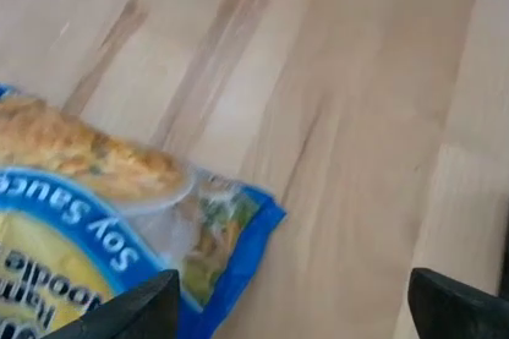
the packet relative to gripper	Left by 3 inches, up by 1 inch and forward by 1 inch
